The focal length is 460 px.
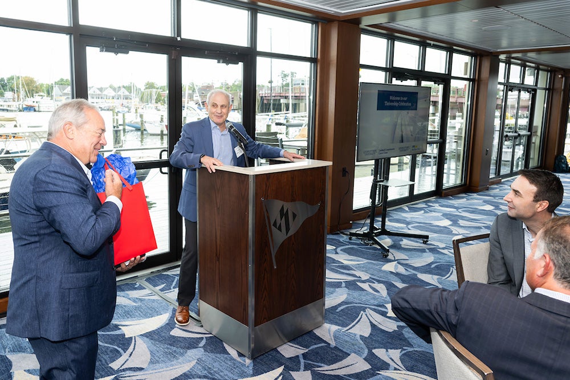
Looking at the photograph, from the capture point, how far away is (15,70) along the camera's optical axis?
358 centimetres

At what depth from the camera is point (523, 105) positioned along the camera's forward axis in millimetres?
11125

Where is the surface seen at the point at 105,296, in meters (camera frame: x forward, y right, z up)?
(1.81, -0.72, -0.42)

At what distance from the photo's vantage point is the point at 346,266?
189 inches

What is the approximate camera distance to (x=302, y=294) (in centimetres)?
322

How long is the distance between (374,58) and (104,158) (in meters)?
5.38

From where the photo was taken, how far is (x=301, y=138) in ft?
19.7

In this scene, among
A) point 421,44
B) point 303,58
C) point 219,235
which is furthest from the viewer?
point 421,44

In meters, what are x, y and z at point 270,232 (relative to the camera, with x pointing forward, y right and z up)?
(2.88, -0.09, -0.27)

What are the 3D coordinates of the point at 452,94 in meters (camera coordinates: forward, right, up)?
(8.48, 3.12, 1.78)

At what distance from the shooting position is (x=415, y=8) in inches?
187

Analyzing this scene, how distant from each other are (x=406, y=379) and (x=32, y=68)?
3.61 m

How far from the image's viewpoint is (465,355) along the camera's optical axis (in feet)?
4.27

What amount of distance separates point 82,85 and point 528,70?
10616mm

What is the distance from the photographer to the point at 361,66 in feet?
20.7

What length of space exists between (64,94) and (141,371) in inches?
93.2

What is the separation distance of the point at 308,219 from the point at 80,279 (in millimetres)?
1748

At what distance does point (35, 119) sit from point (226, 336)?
237 cm

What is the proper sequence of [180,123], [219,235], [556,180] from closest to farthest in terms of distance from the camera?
1. [556,180]
2. [219,235]
3. [180,123]

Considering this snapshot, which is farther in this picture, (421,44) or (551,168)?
(551,168)

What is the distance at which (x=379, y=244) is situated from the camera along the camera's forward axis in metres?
5.21

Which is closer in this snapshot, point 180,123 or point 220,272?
point 220,272

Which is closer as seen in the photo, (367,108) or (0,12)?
(0,12)
